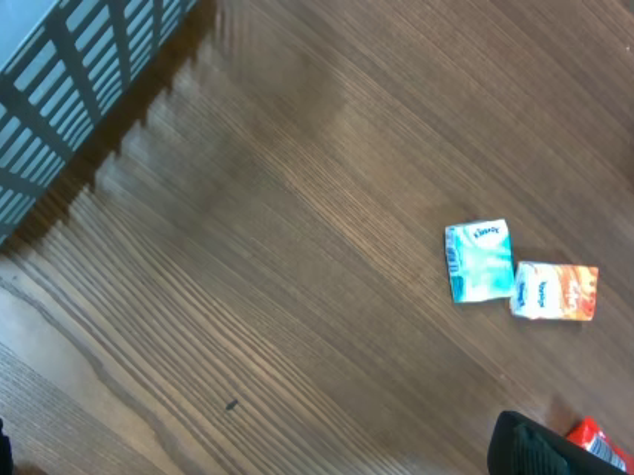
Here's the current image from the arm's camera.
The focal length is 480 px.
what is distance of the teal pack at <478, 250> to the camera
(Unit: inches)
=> ~17.2 inches
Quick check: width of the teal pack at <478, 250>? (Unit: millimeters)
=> ~55 millimeters
